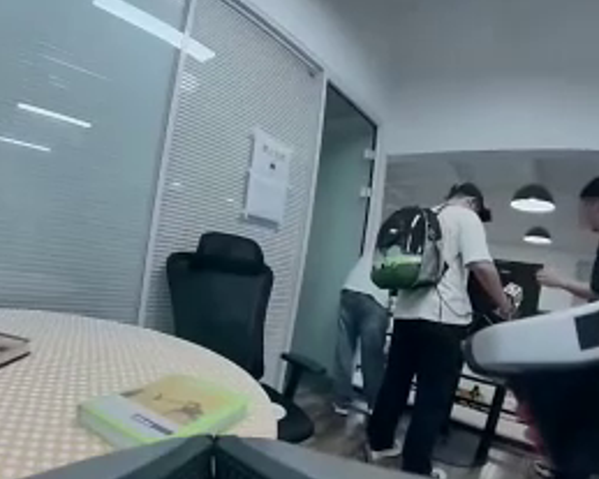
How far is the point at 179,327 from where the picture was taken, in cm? About 135.4 centimeters.
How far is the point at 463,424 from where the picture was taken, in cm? About 244.8 centimeters.
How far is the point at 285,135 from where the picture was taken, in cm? About 206.7 centimeters.
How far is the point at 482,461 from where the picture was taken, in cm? About 197.5 centimeters.
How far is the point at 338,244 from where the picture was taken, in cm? About 302.3 centimeters.
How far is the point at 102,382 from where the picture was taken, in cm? About 52.3 centimeters.
